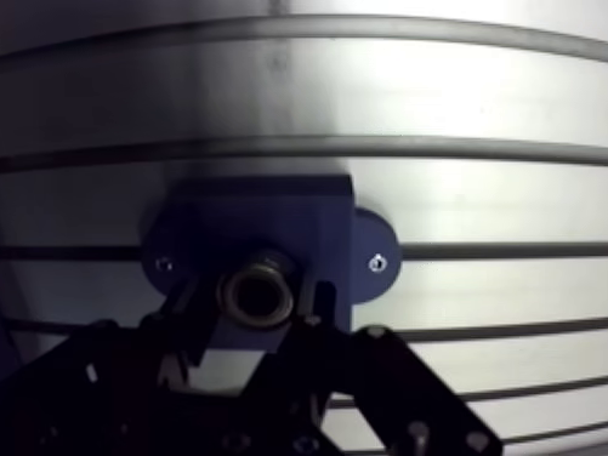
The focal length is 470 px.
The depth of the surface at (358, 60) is 17.4 cm.
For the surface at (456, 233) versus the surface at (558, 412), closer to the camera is the surface at (456, 233).
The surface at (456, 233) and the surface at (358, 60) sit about 9.0 cm from each other.
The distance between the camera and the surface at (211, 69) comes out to 17.8 cm.
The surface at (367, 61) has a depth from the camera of 17.4 cm.
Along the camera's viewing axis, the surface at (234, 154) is 19.7 cm out.
